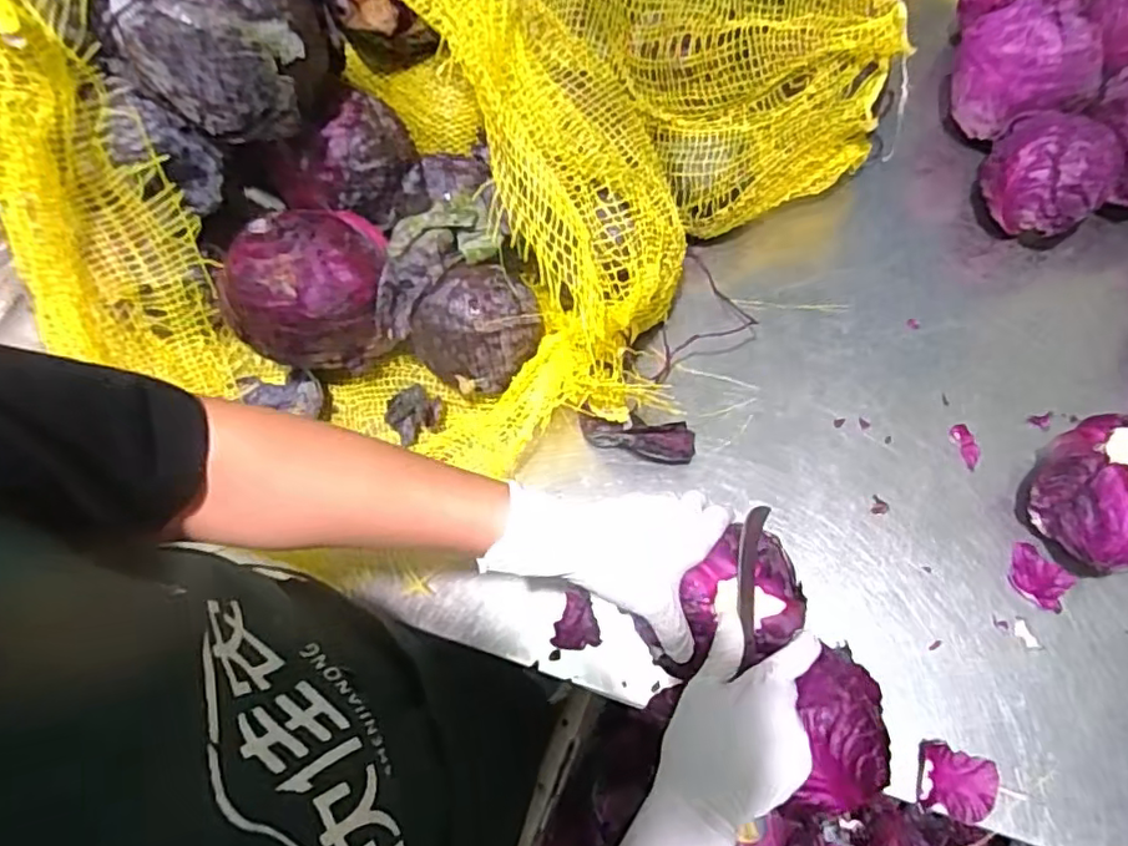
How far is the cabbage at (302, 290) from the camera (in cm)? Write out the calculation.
Opposite edges: (217, 279), (381, 279)
Real size ~ 12.9 cm
Apparent size = 381 - 217 = 164 px
Focal length ~ 690 px
Depth = focal length * real size / apparent size = 690 * 12.9 / 164 = 54.3 cm
